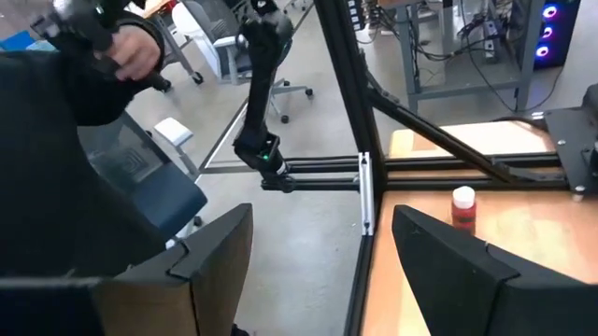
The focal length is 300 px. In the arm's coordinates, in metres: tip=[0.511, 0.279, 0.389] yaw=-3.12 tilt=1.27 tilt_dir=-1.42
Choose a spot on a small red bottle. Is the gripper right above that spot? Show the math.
Small red bottle: pixel (463, 194)
Where the gripper would land: below the picture
Error right in the picture ≈ 0.132 m
Error up in the picture ≈ 0.239 m
Picture right, in the arm's axes = (cos(yaw), sin(yaw)) = (cos(-3.12), sin(-3.12)) = (-1.000, -0.022)
Picture up, in the arm's axes = (-sin(yaw), cos(yaw)) = (0.022, -1.000)
Move = error right * picture right + error up * picture up = 0.132 * (-1.000, -0.022) + 0.239 * (0.022, -1.000) = (-0.127, -0.242) m
New position = tip + move = (0.511, 0.279) + (-0.127, -0.242) = (0.384, 0.037) m
Distance to move = sqrt((-0.127)^2 + (-0.242)^2) = 0.273 m
Lined up (within 0.02 m)? 0.273 >= 0.02, so no
